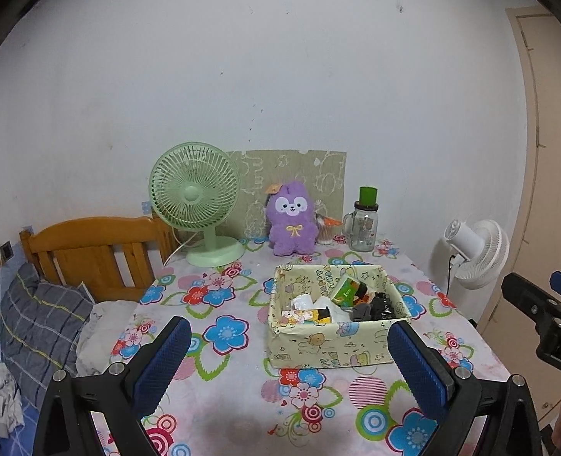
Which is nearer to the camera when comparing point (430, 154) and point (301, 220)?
point (301, 220)

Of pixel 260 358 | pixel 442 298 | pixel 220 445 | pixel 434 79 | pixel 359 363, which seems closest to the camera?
pixel 220 445

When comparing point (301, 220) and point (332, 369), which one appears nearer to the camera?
point (332, 369)

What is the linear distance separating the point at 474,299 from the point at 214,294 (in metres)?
1.38

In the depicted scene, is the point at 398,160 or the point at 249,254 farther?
the point at 398,160

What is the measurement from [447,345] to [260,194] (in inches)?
25.03

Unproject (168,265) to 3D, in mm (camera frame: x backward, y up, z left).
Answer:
(-606, -98, 315)

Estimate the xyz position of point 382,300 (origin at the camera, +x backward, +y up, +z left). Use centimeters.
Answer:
(-31.7, -10.6, -15.1)

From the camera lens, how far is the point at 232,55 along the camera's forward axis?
0.57 meters

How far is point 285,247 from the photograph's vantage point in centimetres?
63.9

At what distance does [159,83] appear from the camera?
571 millimetres

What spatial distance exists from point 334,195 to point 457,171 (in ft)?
1.77

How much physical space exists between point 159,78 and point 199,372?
78.7 centimetres

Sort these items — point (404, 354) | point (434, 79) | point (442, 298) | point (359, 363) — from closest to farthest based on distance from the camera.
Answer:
point (404, 354) < point (359, 363) < point (442, 298) < point (434, 79)

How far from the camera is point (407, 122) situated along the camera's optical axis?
2.185ft

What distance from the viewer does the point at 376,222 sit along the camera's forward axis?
2.092 ft

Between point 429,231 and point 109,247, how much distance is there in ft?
4.05

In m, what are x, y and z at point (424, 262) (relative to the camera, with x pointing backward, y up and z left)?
(-0.862, -0.135, -0.605)

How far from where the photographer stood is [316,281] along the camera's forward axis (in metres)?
0.40

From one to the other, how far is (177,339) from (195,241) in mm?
698

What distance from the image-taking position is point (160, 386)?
0.07 m

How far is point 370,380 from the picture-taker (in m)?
0.27

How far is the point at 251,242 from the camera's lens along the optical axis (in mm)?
732
